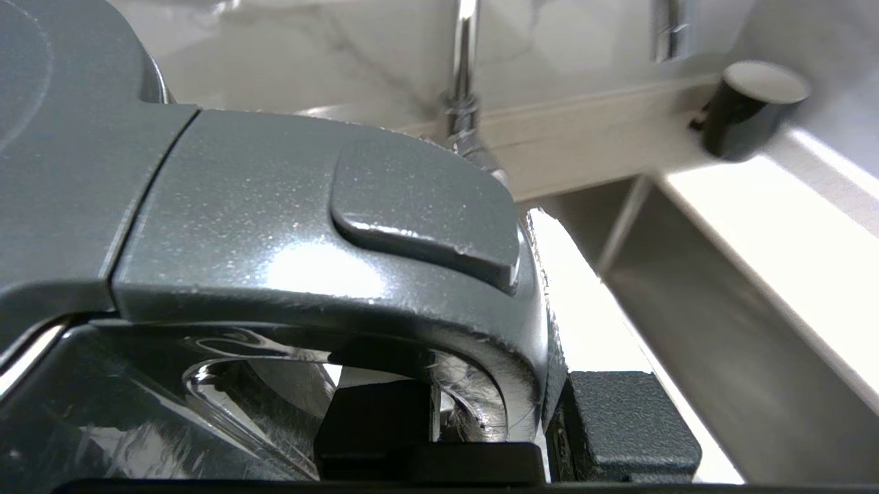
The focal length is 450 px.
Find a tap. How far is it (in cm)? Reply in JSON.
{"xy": [463, 75], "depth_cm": 41.9}
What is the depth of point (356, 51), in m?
0.425
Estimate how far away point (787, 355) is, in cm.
45.1
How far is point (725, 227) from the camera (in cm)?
50.3
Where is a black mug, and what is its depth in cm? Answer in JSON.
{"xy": [745, 102], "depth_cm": 51.0}
